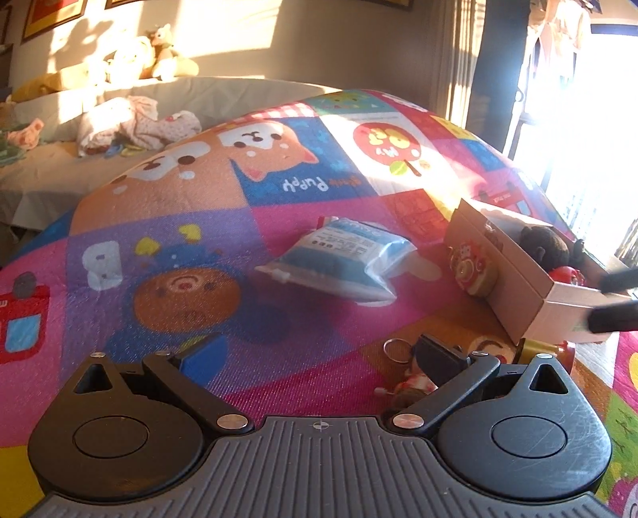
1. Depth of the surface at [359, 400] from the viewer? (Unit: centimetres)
15.8 cm
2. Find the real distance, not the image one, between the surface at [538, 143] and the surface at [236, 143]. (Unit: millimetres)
3315 mm
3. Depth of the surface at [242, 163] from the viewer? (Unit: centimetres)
34.7 cm
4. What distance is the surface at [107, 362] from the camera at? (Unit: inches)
3.0 in
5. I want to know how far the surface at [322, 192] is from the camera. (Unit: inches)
14.7 in
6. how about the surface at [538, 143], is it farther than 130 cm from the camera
yes
